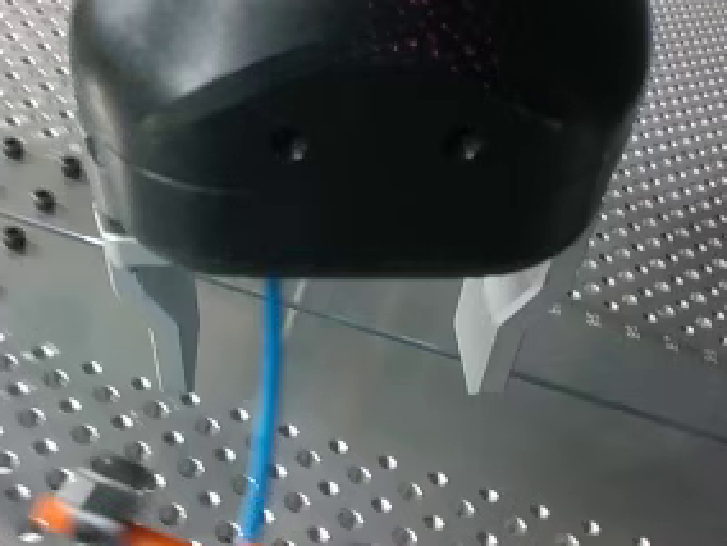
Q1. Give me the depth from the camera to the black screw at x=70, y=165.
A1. About 38.0 cm

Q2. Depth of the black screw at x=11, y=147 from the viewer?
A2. About 37.9 cm

